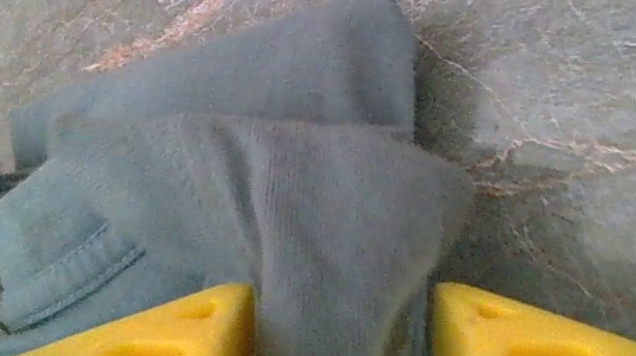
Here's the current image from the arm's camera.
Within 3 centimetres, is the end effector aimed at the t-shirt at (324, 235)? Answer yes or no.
Yes.
